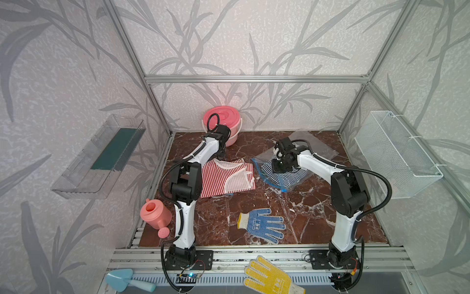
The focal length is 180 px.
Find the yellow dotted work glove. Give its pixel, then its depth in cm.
(275, 278), 70.6 cm
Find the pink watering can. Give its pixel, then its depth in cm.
(154, 212), 76.5 cm
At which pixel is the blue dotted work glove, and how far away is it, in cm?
(257, 222), 84.6 cm
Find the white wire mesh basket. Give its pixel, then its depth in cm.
(409, 170), 61.5 cm
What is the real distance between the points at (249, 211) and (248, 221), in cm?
4.8
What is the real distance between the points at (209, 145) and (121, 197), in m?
0.51
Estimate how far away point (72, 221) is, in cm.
59.2
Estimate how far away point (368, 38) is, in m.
0.83
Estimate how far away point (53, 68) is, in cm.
53.3
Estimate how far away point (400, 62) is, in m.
0.80
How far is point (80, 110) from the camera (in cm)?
61.9
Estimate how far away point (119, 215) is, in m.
0.81
